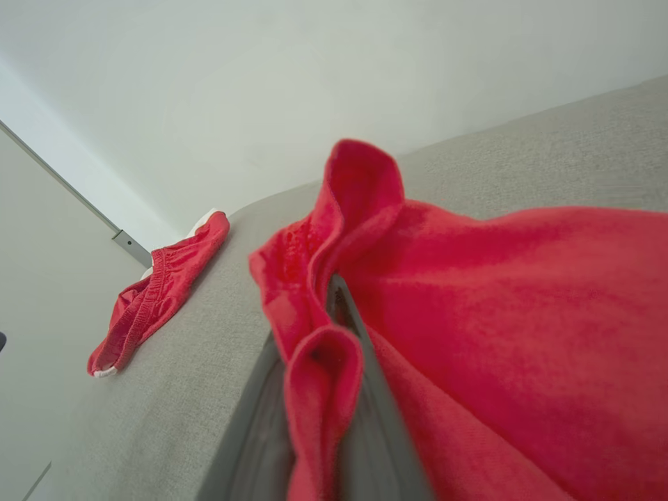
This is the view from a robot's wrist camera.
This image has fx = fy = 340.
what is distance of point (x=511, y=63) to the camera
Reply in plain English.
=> Point (x=511, y=63) sits 44.1 centimetres from the camera.
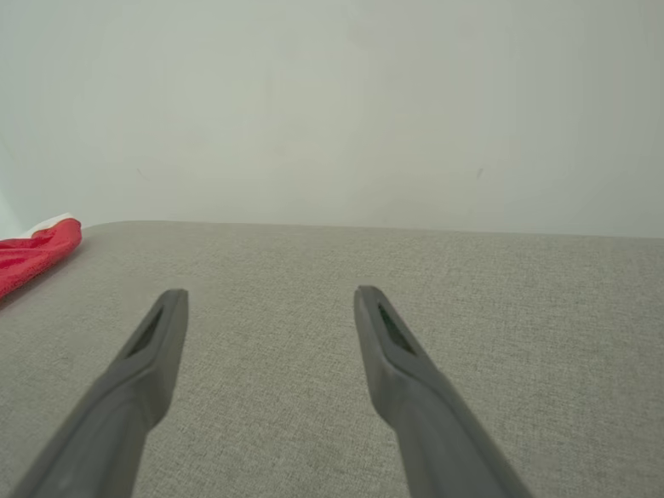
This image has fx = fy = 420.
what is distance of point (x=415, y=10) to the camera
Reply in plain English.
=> Point (x=415, y=10) sits 45.9 centimetres from the camera.
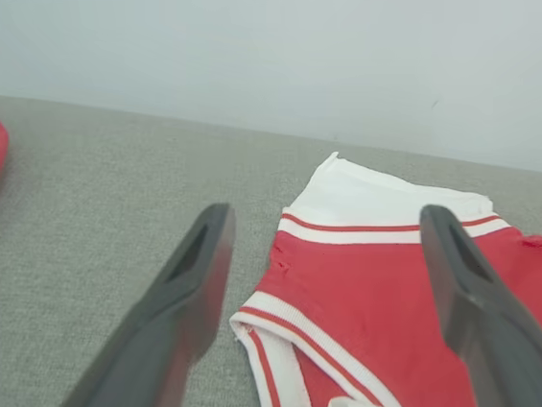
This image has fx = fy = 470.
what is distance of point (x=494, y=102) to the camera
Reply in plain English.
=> Point (x=494, y=102) sits 59.0 centimetres from the camera.
